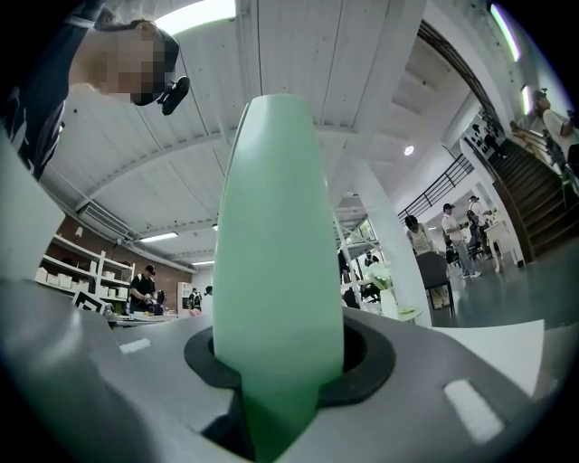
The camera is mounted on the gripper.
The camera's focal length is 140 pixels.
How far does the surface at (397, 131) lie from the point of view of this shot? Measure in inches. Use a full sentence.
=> In this image, the depth of the surface at (397, 131) is roughly 154.8 in.
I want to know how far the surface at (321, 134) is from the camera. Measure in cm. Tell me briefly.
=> The surface at (321, 134) sits 145.9 cm from the camera.
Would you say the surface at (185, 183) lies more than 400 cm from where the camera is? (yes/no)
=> No.
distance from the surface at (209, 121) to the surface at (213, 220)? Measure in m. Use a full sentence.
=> The vector from the surface at (209, 121) to the surface at (213, 220) has a length of 2.308 m.
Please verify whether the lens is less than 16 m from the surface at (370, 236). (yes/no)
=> Yes.
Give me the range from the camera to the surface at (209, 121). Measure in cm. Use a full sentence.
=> The surface at (209, 121) lies at roughly 122.8 cm from the camera.
